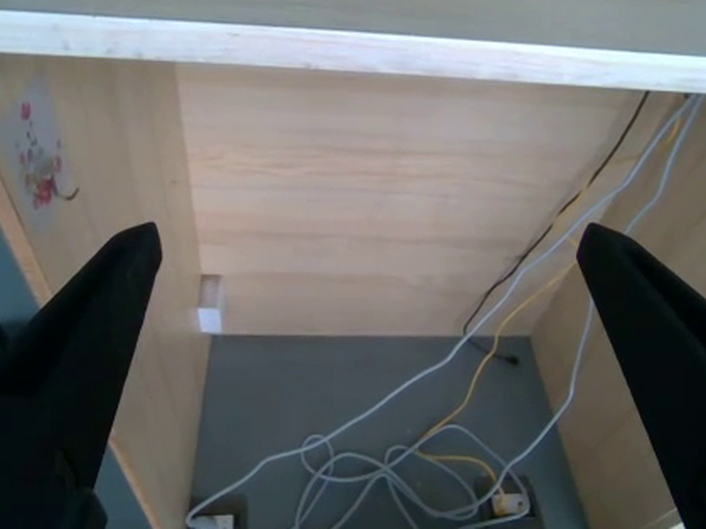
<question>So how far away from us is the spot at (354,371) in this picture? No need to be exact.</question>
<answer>49 in</answer>
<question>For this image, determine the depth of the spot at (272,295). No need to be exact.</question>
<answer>46 in</answer>
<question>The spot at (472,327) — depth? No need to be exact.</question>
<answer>51 in</answer>
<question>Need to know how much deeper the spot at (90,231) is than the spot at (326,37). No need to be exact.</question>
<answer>11 in</answer>
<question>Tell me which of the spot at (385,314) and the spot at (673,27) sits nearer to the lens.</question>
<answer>the spot at (673,27)</answer>
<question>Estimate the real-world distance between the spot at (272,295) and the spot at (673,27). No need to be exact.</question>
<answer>39 in</answer>
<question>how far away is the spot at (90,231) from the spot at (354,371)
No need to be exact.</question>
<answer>34 in</answer>
